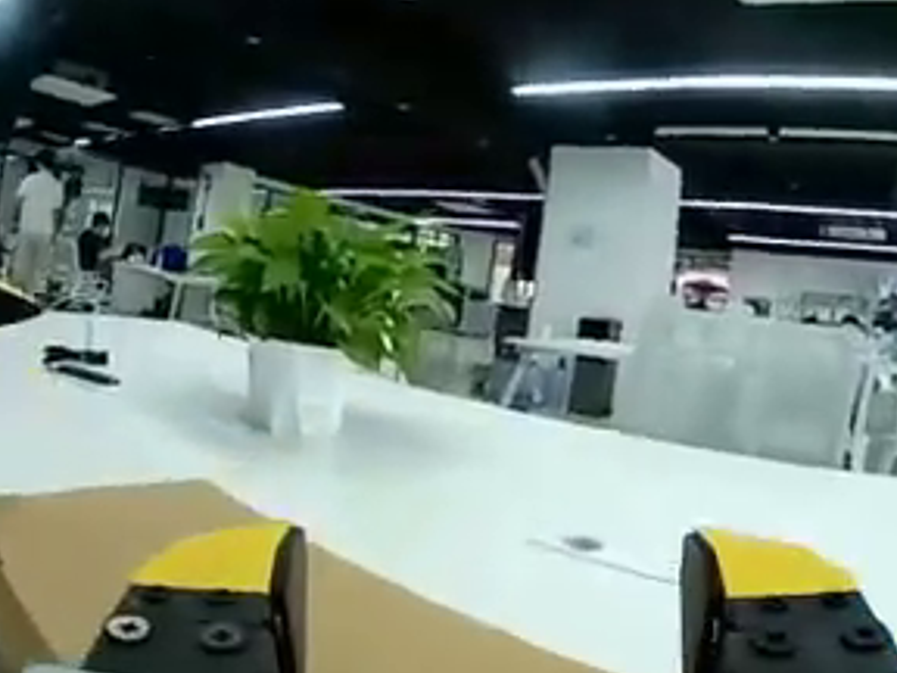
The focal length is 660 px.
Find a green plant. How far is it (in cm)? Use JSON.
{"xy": [313, 275], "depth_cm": 80.9}
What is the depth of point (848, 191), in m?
5.004
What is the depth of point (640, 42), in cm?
362.1
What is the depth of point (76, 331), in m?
1.300
